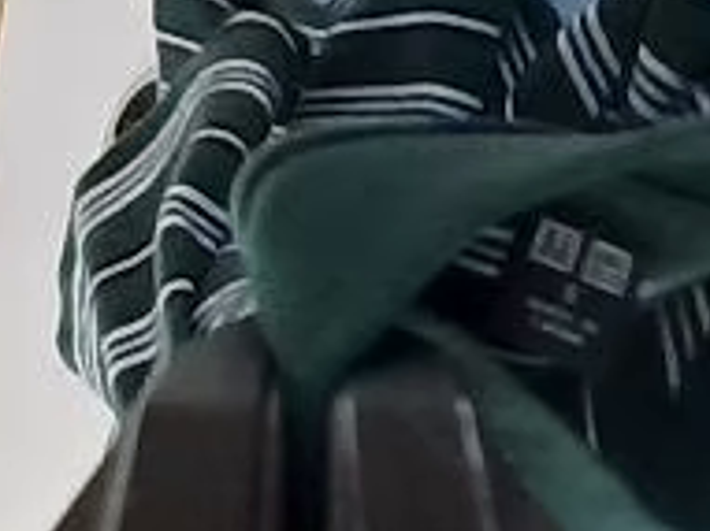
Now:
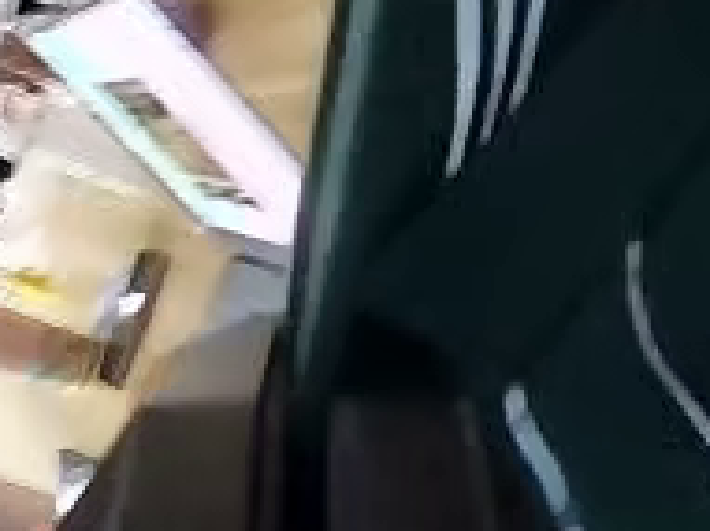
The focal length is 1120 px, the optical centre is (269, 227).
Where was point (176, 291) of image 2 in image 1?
out of view
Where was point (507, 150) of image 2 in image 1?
moved
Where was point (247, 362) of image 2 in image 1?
on the gripper
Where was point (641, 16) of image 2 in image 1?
moved
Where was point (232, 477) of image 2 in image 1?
on the gripper
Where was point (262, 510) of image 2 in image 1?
on the gripper
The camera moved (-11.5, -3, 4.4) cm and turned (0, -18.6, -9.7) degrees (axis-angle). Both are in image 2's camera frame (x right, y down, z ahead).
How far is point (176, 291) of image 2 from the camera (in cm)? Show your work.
In image 1: out of view, so can't triangulate
Estimated depth ≈ 92.6 cm
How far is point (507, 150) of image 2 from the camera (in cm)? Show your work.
In image 1: it moved, so can't triangulate
Estimated depth ≈ 10.8 cm
